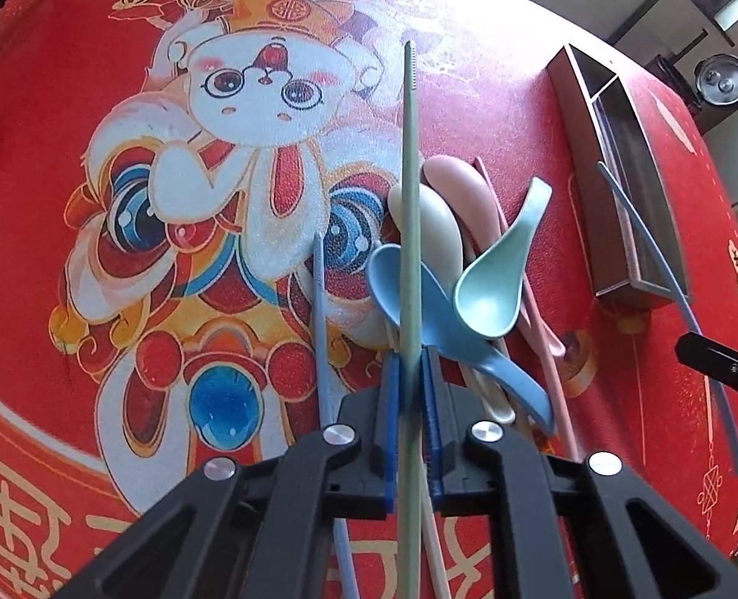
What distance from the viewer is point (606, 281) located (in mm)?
234

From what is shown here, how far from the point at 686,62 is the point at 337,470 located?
1.951 meters

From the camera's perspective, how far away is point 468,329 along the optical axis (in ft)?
0.591

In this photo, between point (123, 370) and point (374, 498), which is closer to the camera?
point (374, 498)

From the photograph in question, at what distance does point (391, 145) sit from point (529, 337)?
5.82 inches

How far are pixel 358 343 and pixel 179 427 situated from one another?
0.097 m

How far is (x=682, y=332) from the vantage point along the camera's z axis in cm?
27.1

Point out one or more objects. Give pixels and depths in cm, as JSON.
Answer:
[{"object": "green chopstick", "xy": [410, 193], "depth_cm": 14.2}]

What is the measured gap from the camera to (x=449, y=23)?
29.8cm

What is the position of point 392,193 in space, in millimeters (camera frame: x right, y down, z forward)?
(13, -61, 213)

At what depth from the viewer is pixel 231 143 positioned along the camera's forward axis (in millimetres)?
199

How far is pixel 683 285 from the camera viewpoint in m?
0.233

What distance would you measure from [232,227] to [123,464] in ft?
0.434

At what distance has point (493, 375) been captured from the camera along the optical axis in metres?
0.182

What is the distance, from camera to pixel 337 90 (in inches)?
9.10

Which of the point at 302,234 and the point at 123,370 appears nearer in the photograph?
the point at 123,370

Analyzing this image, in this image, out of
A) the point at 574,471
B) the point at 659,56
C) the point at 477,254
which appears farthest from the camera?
the point at 659,56

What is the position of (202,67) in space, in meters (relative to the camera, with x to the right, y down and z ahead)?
(-0.118, -0.154, 0.207)
